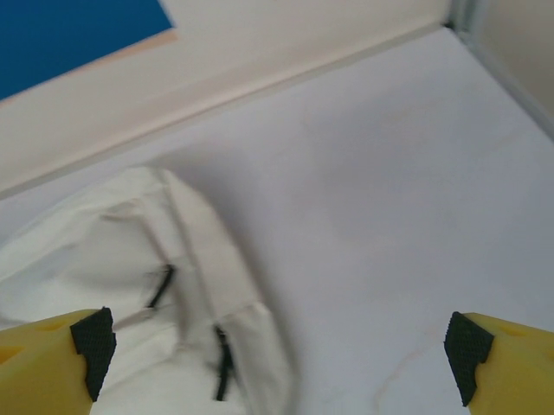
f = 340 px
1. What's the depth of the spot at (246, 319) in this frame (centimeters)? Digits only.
32.6
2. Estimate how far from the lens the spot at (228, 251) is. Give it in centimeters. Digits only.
35.5
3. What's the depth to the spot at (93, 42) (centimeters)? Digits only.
43.2
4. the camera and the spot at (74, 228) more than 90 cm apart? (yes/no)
No
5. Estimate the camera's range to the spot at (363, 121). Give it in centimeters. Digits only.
44.7
